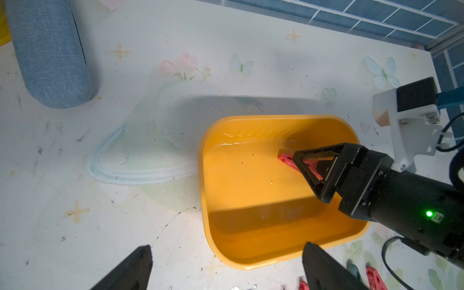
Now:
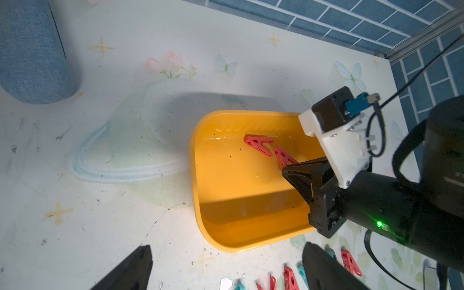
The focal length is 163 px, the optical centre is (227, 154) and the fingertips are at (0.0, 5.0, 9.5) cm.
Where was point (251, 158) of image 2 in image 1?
[264, 164]
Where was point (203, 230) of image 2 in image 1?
[210, 241]
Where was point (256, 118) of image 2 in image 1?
[270, 122]
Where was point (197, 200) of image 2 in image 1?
[205, 209]
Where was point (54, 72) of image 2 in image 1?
[75, 78]
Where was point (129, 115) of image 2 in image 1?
[143, 118]
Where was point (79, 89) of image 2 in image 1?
[97, 93]
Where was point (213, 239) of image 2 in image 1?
[222, 253]
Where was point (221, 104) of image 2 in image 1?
[236, 106]
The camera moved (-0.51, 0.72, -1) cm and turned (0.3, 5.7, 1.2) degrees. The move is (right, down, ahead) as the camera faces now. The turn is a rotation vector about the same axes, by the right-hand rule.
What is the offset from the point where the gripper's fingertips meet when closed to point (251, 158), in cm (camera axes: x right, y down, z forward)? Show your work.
In image 1: (264, 164)
Lens distortion: small
With the camera's turn undone = (264, 164) rotated by (-0.3, -5.7, -1.2) degrees = (247, 164)
Shift in y = 164 - 158 = 6 px, too small to triangulate
Depth: about 28.5 cm
Right of the camera = (x - centre x) * depth / focal length = (251 - 227) * 28.5 / 163 = 4.2 cm
Down from the camera = (y - centre y) * depth / focal length = (158 - 154) * 28.5 / 163 = 0.7 cm
Offset = (right, down, depth) - fingertips = (4.2, 0.7, 28.5) - (0.0, 5.0, 9.5) = (4.2, -4.3, 19.0) cm
Between the fingers? no
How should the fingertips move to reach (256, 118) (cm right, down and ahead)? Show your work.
In image 1: (270, 122)
Lens distortion: small
With the camera's turn undone = (270, 122) rotated by (-0.3, -5.7, -1.2) degrees = (252, 123)
Shift in y = 123 - 118 = 5 px, too small to triangulate
Depth: about 24.4 cm
Right of the camera: about 4.4 cm
Down from the camera: about -5.0 cm
Offset = (right, down, depth) - fingertips = (4.4, -5.0, 24.4) - (0.0, 5.0, 9.5) = (4.4, -10.0, 14.9) cm
Between the fingers? no
